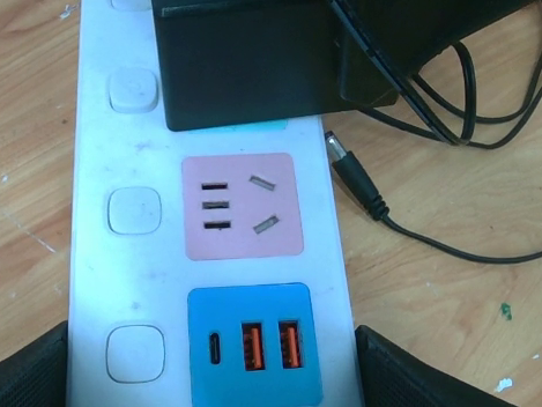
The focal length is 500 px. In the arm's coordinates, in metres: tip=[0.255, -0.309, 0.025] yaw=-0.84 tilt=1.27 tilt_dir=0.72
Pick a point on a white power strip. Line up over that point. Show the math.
White power strip: at (214, 390)
Going straight down, the gripper lands at: (222, 335)
Offset right in the picture: about -0.002 m
Offset up in the picture: about -0.019 m
Picture right, in the arm's axes = (cos(yaw), sin(yaw)) = (cos(-0.84), sin(-0.84)) = (0.667, -0.745)
Picture up, in the arm's axes = (-sin(yaw), cos(yaw)) = (0.745, 0.667)
Move = offset right * picture right + offset up * picture up = -0.002 * (0.667, -0.745) + (-0.019) * (0.745, 0.667) = (-0.015, -0.011) m
New position = tip + move = (0.255, -0.309) + (-0.015, -0.011) = (0.240, -0.320) m
Length of the move = sqrt((-0.015)^2 + (-0.011)^2) = 0.019 m
Lined up before moving (within 0.02 m)? 0.019 < 0.02, so yes
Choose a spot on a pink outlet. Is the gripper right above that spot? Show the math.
Pink outlet: at (238, 187)
Going straight down, the gripper lands at: (222, 335)
Offset right in the picture: about 0.004 m
Offset up in the picture: about 0.039 m
Picture right, in the arm's axes = (cos(yaw), sin(yaw)) = (cos(-0.84), sin(-0.84)) = (0.667, -0.745)
Picture up, in the arm's axes = (-sin(yaw), cos(yaw)) = (0.745, 0.667)
Move = offset right * picture right + offset up * picture up = 0.004 * (0.667, -0.745) + 0.039 * (0.745, 0.667) = (0.032, 0.023) m
New position = tip + move = (0.255, -0.309) + (0.032, 0.023) = (0.287, -0.286) m
Length of the move = sqrt(0.032^2 + 0.023^2) = 0.039 m
Lined up (within 0.02 m)? 0.039 >= 0.02, so no
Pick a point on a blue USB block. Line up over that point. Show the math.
Blue USB block: at (254, 371)
Going straight down, the gripper lands at: (222, 335)
Offset right in the picture: about 0.009 m
Offset up in the picture: about -0.014 m
Picture right, in the arm's axes = (cos(yaw), sin(yaw)) = (cos(-0.84), sin(-0.84)) = (0.667, -0.745)
Picture up, in the arm's axes = (-sin(yaw), cos(yaw)) = (0.745, 0.667)
Move = offset right * picture right + offset up * picture up = 0.009 * (0.667, -0.745) + (-0.014) * (0.745, 0.667) = (-0.004, -0.016) m
New position = tip + move = (0.255, -0.309) + (-0.004, -0.016) = (0.251, -0.325) m
Length of the move = sqrt((-0.004)^2 + (-0.016)^2) = 0.016 m
Lined up before moving (within 0.02 m)? 0.016 < 0.02, so yes
